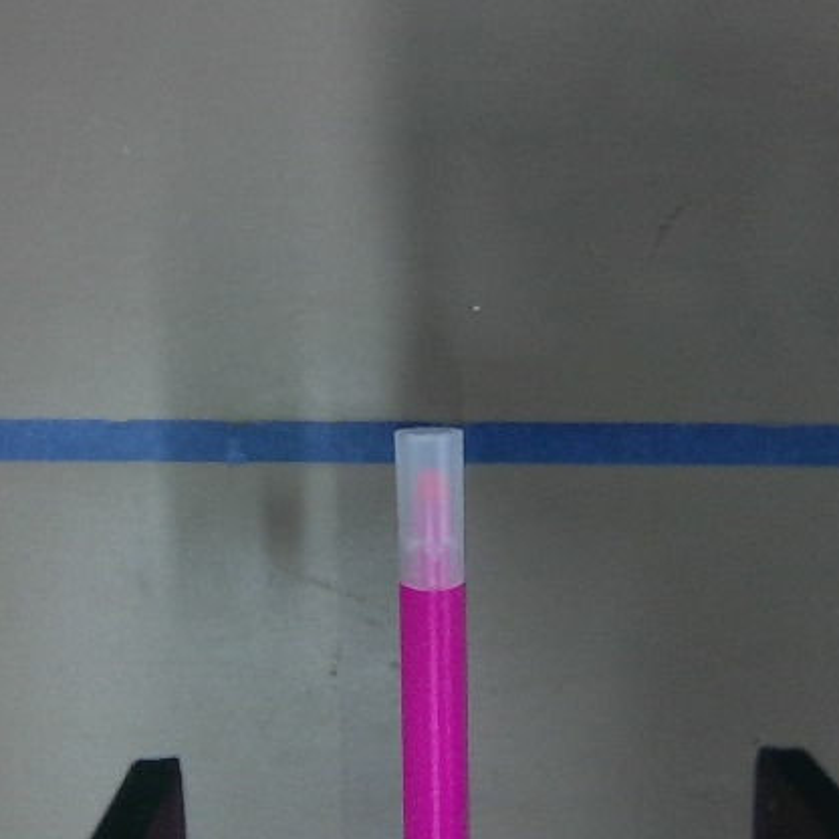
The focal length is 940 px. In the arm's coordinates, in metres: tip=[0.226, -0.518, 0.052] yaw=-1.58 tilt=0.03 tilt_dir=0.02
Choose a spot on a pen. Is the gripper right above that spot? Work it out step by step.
Pen: at (428, 454)
Going straight down, the gripper lands at: (447, 672)
Offset right in the image ~ -0.003 m
Offset up in the image ~ 0.050 m
Image right, in the arm's axes = (cos(yaw), sin(yaw)) = (cos(-1.58), sin(-1.58)) = (-0.009, -1.000)
Image up, in the arm's axes = (-sin(yaw), cos(yaw)) = (1.000, -0.009)
Move = offset right * image right + offset up * image up = -0.003 * (-0.009, -1.000) + 0.050 * (1.000, -0.009) = (0.050, 0.003) m
Target = tip + move = (0.226, -0.518) + (0.050, 0.003) = (0.276, -0.515) m
Length of the move = sqrt(0.050**2 + 0.003**2) = 0.050 m
Lined up (within 0.02 m)? 0.050 >= 0.02, so no
